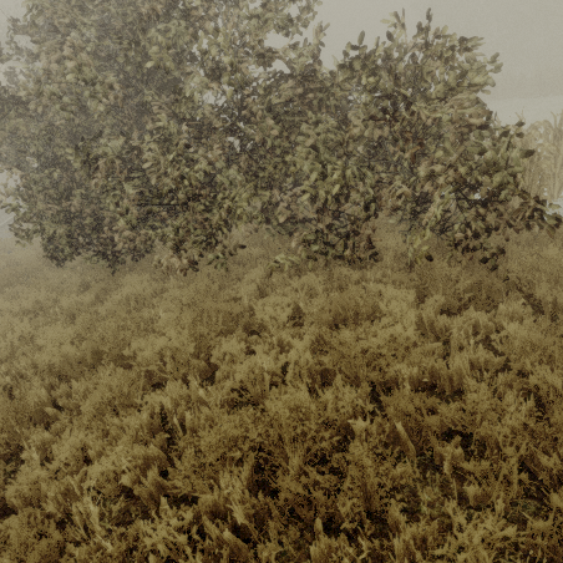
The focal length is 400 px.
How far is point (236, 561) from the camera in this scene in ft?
9.87

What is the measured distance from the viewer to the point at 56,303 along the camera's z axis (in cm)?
841

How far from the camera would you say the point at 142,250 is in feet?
30.4

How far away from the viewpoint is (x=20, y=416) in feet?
15.6

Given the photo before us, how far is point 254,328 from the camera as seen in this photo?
574 cm

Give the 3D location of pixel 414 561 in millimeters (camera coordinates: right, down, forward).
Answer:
(894, 1867, 2669)

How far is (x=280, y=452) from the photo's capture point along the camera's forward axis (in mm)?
3398

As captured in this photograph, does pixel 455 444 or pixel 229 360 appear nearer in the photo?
pixel 455 444

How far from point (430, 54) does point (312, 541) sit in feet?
18.8

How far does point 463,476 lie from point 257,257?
18.7ft

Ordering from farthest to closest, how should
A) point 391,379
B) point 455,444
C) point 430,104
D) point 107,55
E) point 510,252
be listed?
point 107,55, point 510,252, point 430,104, point 391,379, point 455,444

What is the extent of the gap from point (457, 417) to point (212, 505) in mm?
2140

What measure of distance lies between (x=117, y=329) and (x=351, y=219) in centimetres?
396

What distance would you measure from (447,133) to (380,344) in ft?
10.8

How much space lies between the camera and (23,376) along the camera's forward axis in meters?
6.11

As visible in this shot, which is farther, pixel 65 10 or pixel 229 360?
pixel 65 10

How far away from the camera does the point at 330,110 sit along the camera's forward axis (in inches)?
257

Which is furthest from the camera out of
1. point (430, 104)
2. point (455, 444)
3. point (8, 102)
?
point (8, 102)

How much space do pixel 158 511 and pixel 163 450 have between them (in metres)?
0.63

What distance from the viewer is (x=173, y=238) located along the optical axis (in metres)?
6.14

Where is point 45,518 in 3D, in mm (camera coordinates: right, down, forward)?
(-1881, 1896, 3337)

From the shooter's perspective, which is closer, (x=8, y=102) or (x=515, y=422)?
(x=515, y=422)

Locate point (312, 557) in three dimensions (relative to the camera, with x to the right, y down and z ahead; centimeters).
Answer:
(21, 184, 270)
